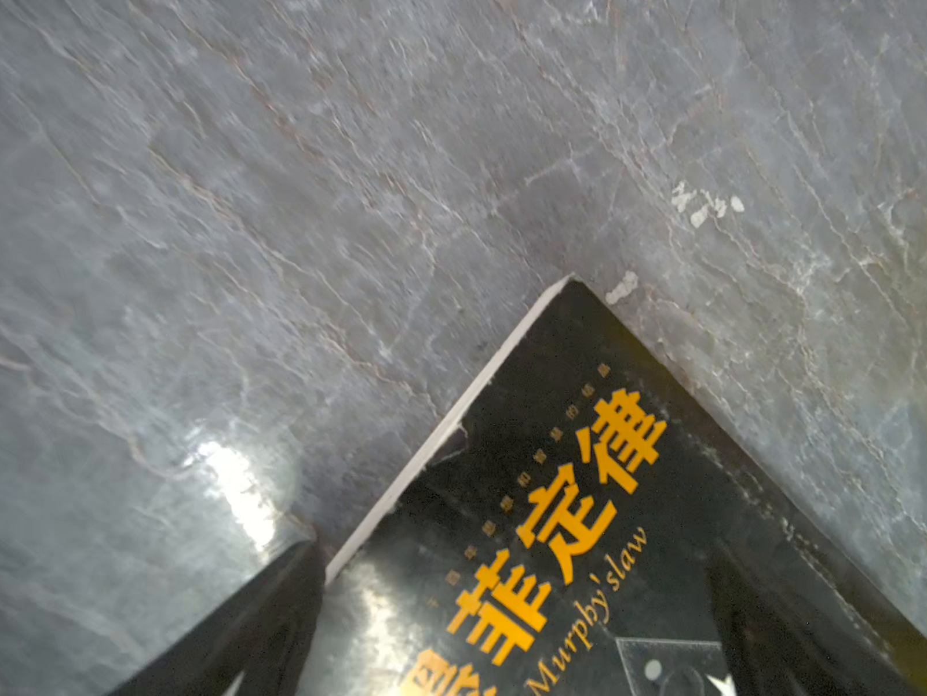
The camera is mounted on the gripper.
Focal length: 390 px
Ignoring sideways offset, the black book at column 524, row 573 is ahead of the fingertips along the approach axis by 16 millimetres.
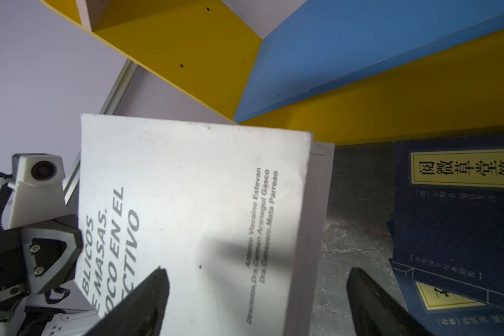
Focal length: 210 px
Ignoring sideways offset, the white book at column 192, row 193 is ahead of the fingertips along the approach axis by 35 millimetres.
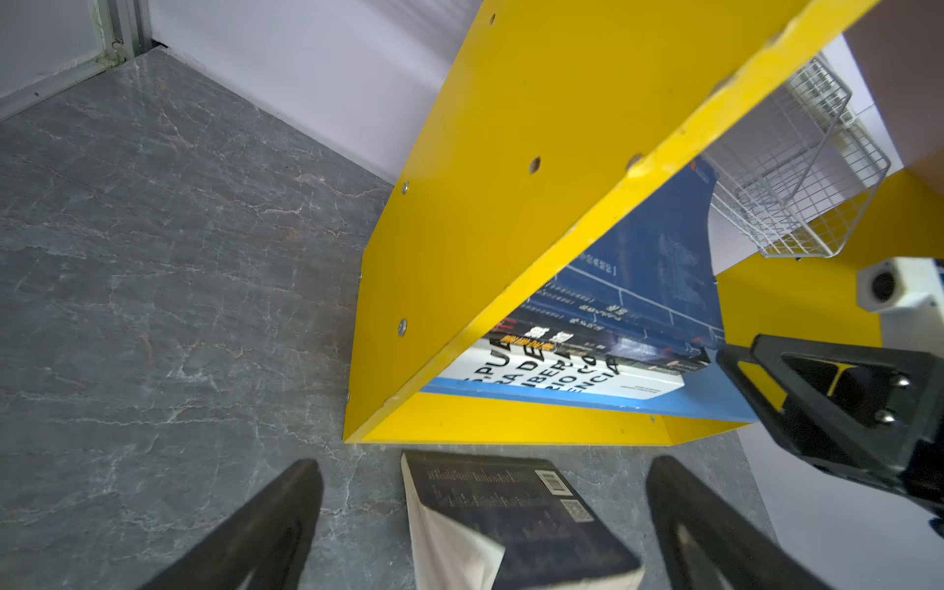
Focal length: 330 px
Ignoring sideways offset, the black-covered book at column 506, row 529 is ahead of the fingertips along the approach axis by 95 millimetres.
